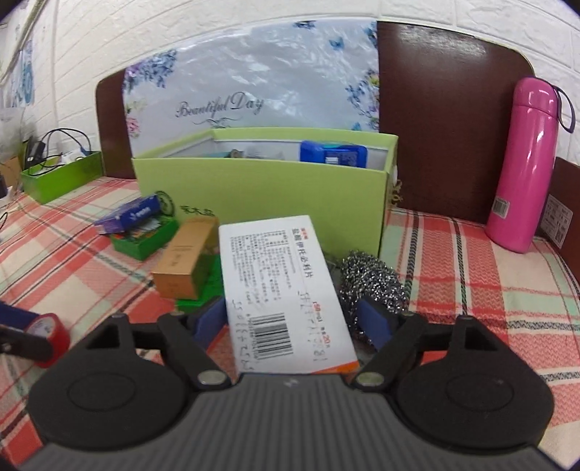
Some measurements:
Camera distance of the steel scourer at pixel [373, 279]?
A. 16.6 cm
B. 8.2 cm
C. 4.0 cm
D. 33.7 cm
A.
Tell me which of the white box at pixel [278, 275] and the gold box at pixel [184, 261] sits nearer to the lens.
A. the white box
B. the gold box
A.
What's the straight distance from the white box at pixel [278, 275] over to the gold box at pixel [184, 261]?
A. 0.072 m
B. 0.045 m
A.
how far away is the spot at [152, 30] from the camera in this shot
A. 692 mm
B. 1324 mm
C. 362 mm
C.
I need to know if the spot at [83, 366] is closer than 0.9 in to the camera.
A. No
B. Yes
A.
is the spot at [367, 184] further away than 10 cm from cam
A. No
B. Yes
B.
